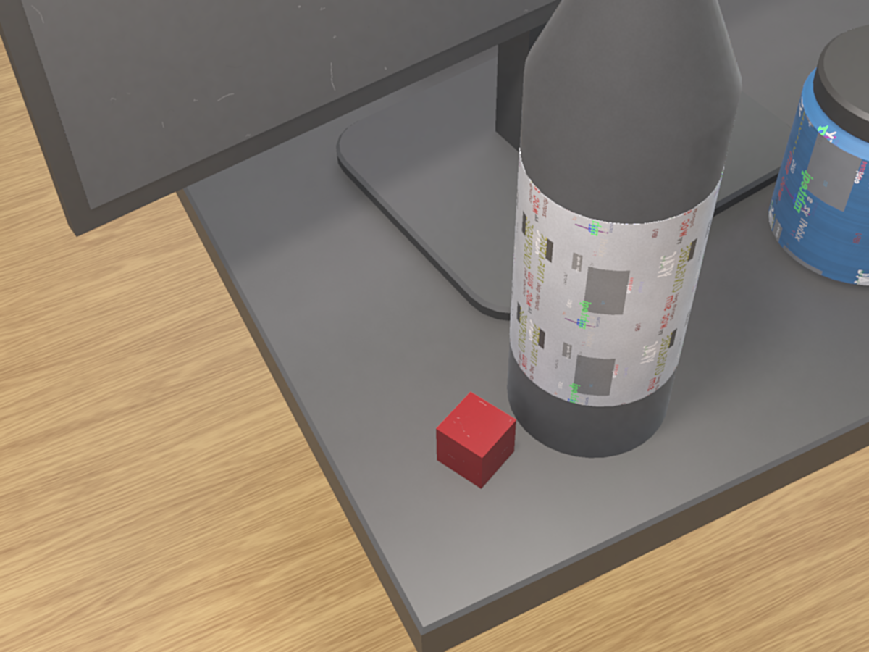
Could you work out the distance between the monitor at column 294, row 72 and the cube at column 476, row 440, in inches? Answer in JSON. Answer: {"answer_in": 6.9}
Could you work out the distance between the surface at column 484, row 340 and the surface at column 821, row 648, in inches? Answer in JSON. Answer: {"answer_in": 33.1}
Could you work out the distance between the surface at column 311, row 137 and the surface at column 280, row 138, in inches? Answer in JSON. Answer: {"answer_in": 6.3}
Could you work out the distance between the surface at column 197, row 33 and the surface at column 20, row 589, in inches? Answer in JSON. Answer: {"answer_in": 39.8}
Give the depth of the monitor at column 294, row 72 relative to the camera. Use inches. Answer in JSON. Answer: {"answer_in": 19.7}
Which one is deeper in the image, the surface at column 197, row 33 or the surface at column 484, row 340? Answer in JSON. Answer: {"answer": "surface at column 484, row 340"}
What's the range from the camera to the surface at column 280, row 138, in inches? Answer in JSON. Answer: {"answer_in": 20.5}
